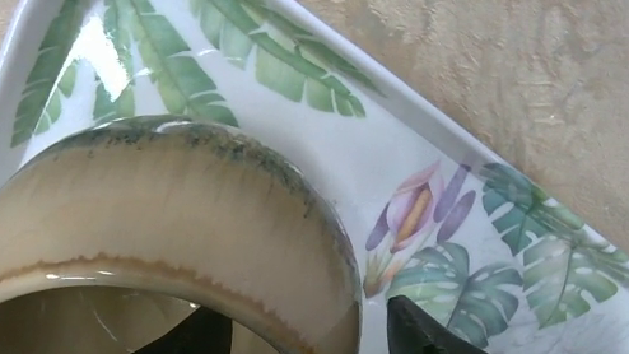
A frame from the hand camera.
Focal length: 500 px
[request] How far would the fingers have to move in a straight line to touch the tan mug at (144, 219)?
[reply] About 0.071 meters straight-line.
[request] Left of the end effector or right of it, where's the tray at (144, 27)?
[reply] For the tray at (144, 27), it's left.
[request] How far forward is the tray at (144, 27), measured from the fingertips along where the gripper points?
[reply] About 0.060 meters, forward only.
